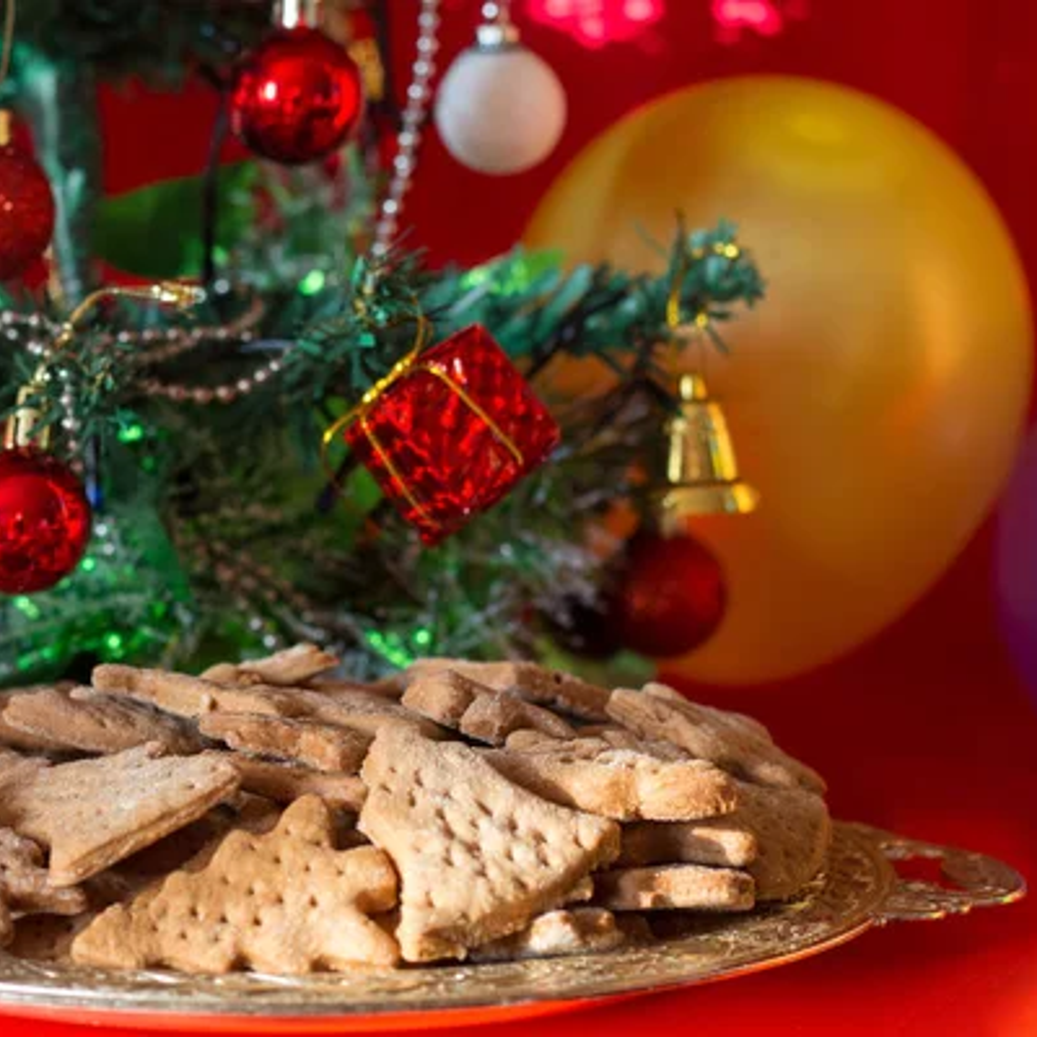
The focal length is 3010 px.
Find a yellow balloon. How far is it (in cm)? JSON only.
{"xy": [828, 343], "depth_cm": 113.7}
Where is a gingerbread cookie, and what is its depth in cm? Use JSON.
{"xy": [260, 908], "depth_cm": 73.7}
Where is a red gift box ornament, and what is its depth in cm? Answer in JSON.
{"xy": [449, 431], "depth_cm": 91.1}
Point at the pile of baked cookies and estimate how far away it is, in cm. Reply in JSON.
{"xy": [281, 817], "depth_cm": 76.1}
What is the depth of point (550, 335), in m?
1.047
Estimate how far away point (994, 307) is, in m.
1.157
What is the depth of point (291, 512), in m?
1.076
